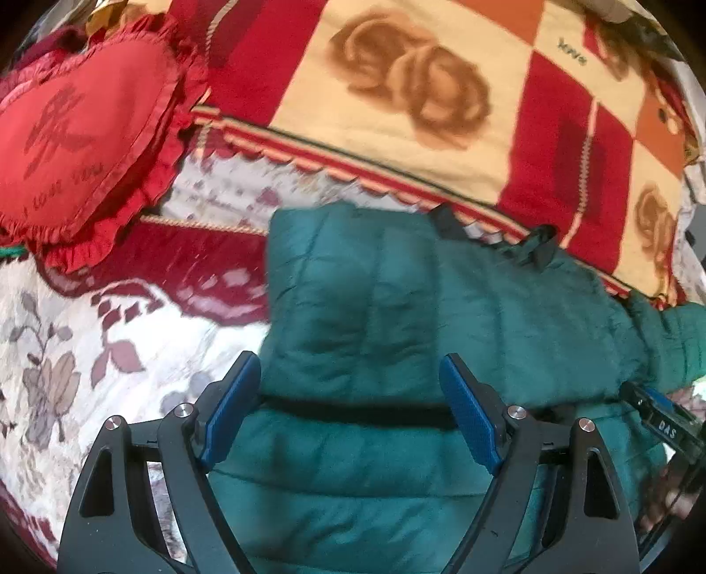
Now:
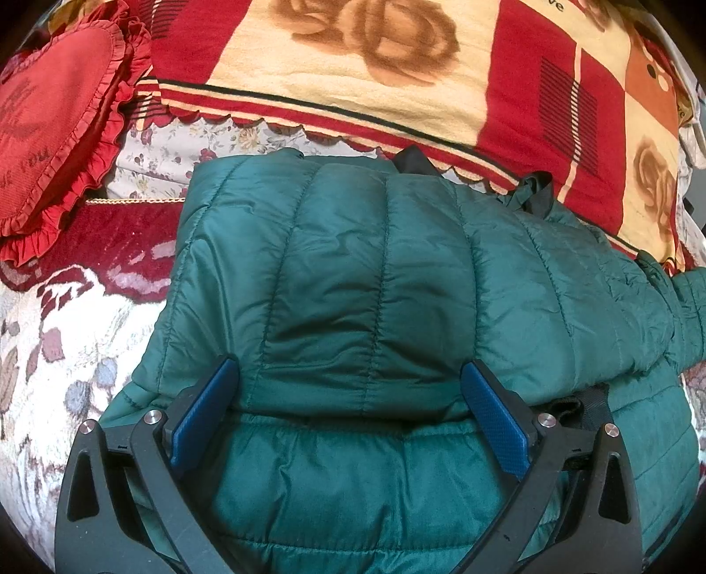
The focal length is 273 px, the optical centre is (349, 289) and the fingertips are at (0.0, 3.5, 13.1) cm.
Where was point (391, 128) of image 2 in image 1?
[430, 186]
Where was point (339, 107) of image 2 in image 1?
[388, 165]
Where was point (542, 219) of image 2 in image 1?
[544, 267]
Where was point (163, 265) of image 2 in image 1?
[239, 292]
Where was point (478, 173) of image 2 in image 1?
[496, 226]
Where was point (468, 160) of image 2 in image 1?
[489, 215]
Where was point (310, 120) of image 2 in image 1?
[364, 174]
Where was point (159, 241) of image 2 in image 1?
[228, 268]
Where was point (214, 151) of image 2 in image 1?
[276, 190]
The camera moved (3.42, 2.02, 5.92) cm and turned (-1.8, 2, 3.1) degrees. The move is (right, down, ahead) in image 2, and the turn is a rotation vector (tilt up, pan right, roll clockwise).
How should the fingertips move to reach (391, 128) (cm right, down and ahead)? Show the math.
Match in image 1: (430, 186)
Lens distortion: too large to triangulate
Depth by eye ≈ 21.3 cm
Right of the camera ≈ 3.8 cm
Down from the camera ≈ -14.5 cm
Offset = (right, down, depth) - fingertips = (3.8, -14.5, 21.3) - (0.0, 3.5, 13.1) = (3.8, -18.0, 8.2) cm
Would closing now pinch that exact spot? no
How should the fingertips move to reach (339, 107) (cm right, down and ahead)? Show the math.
Match in image 1: (388, 165)
Lens distortion: too large to triangulate
Depth by eye ≈ 20.4 cm
Right of the camera ≈ -0.9 cm
Down from the camera ≈ -16.3 cm
Offset = (right, down, depth) - fingertips = (-0.9, -16.3, 20.4) - (0.0, 3.5, 13.1) = (-0.9, -19.8, 7.3) cm
Would closing now pinch that exact spot? no
